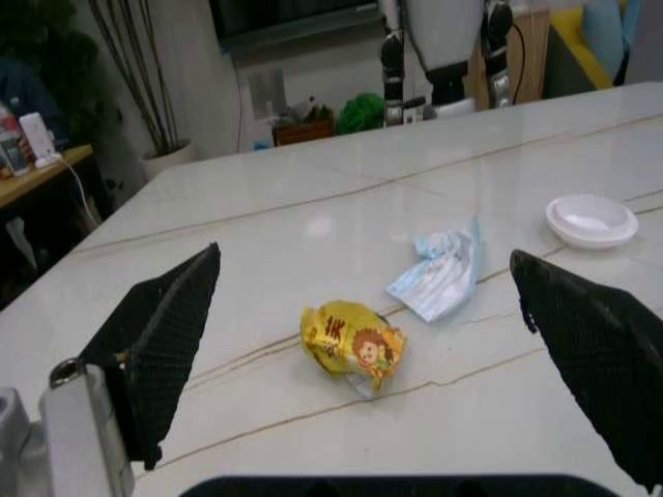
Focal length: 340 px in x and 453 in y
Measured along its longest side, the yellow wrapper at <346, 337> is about 4 in.
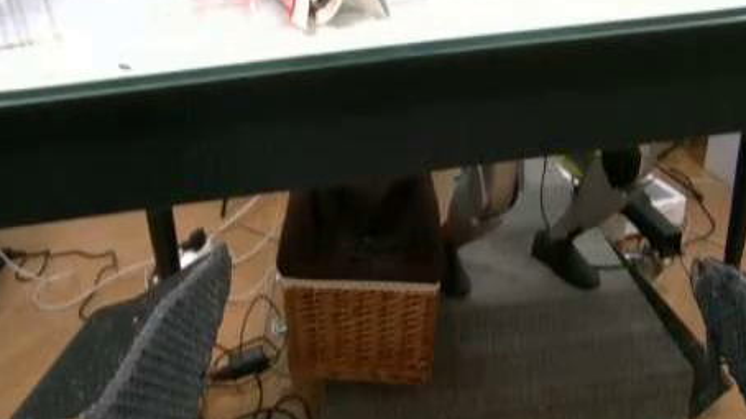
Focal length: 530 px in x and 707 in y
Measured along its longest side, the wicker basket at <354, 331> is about 11 in.
